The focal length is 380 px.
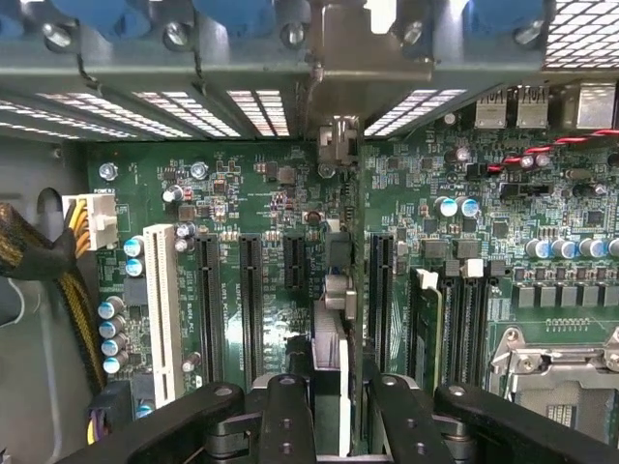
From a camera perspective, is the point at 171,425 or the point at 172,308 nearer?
the point at 171,425

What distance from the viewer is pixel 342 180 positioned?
0.544ft

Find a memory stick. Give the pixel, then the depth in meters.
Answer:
(432, 330), 0.160 meters

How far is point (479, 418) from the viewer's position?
92mm

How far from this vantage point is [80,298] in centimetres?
16.6

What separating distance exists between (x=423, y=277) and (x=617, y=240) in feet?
0.334

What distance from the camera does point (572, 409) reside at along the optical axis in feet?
0.629

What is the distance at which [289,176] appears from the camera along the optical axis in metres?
0.175

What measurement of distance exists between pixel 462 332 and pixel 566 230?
0.228 ft

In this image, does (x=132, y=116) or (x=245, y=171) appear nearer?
(x=132, y=116)

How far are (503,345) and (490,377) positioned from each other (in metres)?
0.017

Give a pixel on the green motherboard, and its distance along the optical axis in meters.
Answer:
(262, 193), 0.177 meters

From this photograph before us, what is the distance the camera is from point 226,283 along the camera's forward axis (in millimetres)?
182

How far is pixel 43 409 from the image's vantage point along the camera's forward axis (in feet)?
0.505

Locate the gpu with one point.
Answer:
[331,324]

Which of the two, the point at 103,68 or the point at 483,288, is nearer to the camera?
the point at 103,68

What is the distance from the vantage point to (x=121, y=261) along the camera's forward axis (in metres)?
0.180

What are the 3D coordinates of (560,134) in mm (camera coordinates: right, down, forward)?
(110, -45, 165)

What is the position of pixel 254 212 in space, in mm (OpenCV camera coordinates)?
(-25, -11, 178)

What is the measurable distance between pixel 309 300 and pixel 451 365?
0.254 ft

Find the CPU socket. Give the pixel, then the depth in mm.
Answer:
(551,359), 187 mm
